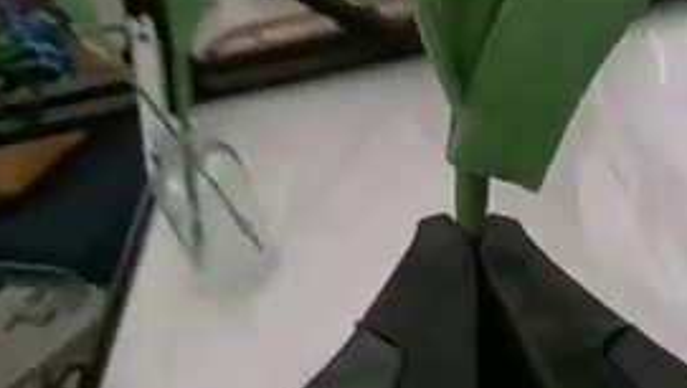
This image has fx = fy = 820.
Give me the depth of the point at x=437, y=155.
27.1 inches
Can you tell how far the point at x=591, y=363 is from the camera?
2.6 inches
depth of the point at x=619, y=183
23.5 inches
The point at x=308, y=229 from the point at x=591, y=363, distance?
23.4 inches
quick check: the point at x=599, y=333 or the point at x=308, y=229 closer to cam?
the point at x=599, y=333
Tell me the distance between the camera and the point at x=59, y=295.
49.5 inches
If I drew a straight line from the point at x=59, y=295 to the point at x=599, y=333, how long would it be?
50.0 inches
How far apart, point to point, are the point at x=437, y=155 and the point at x=513, y=72?
23.0 inches
